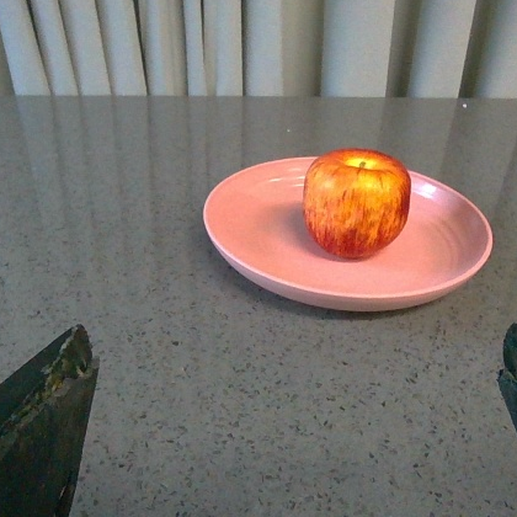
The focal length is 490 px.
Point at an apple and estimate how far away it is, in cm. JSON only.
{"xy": [358, 187], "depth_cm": 29.2}
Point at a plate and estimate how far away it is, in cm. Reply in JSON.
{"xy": [254, 224], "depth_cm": 36.6}
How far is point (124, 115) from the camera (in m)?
0.640
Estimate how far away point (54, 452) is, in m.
0.082
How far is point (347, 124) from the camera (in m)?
0.613
